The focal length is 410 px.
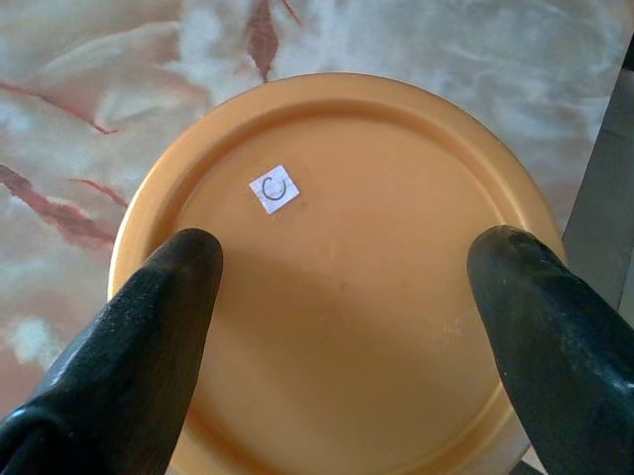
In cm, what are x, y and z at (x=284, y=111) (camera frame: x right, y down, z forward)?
(-1.0, -3.4, 10.8)

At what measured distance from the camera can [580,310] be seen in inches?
2.47

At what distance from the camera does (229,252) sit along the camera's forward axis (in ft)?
0.347

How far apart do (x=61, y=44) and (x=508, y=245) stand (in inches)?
6.90

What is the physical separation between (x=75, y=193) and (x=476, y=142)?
0.440 ft

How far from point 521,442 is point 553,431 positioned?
3.2 cm

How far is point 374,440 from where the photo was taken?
96 millimetres

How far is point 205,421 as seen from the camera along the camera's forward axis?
0.093 meters

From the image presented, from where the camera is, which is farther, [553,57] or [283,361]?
[553,57]

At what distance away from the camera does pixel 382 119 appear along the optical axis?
11.0 centimetres

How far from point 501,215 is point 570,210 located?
0.076 m

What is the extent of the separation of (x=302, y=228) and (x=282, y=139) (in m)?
0.026

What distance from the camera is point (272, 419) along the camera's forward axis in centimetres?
9.6

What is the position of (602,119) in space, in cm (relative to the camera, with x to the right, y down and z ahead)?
(12.2, -5.1, 16.7)

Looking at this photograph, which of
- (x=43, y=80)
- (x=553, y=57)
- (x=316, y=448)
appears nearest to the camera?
(x=316, y=448)

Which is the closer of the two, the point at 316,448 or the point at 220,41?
the point at 316,448

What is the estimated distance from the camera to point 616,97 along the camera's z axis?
170mm

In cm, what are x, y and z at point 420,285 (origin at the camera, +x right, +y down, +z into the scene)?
(2.7, 1.3, 10.4)

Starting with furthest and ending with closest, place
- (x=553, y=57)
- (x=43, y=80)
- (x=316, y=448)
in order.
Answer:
1. (x=553, y=57)
2. (x=43, y=80)
3. (x=316, y=448)

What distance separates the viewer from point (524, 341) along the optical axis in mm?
74

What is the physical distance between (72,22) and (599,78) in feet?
0.731

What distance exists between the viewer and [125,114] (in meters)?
0.147

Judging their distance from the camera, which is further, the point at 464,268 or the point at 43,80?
the point at 43,80
